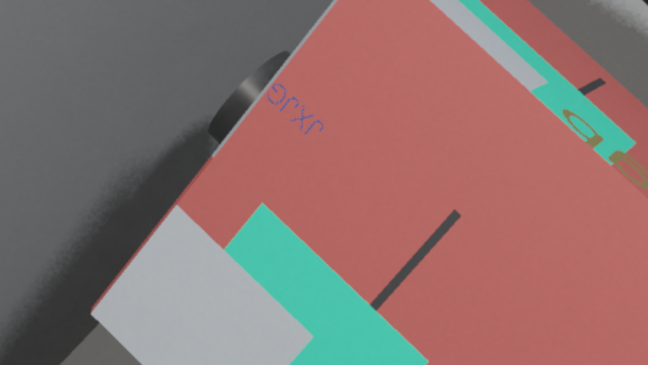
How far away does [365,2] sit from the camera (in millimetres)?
258

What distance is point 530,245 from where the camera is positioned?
25.5 centimetres

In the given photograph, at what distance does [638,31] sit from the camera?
1.597 feet

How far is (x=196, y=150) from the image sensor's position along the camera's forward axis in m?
0.45

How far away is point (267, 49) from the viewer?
1.417ft

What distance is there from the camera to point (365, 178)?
0.26 meters

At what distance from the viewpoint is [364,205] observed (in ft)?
0.87

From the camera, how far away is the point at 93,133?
377mm

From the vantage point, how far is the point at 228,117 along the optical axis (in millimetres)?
359
